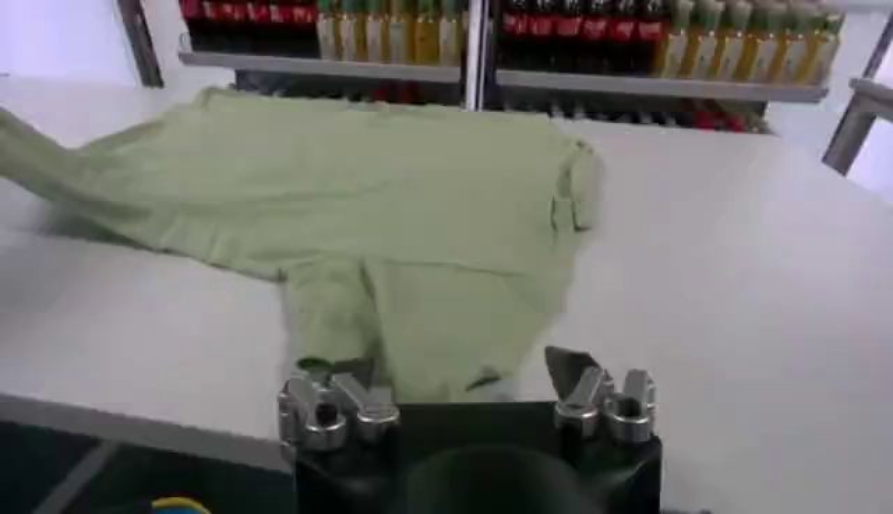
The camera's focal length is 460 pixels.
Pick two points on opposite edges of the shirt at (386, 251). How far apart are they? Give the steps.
Real size ≈ 40.4 cm
Edge pixels: (74, 227), (573, 266)
Size in the image = √((573 − 74)² + (266 − 227)²) = 501 px
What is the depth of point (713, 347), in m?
0.281
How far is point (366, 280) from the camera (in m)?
0.312
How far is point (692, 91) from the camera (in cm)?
126.4
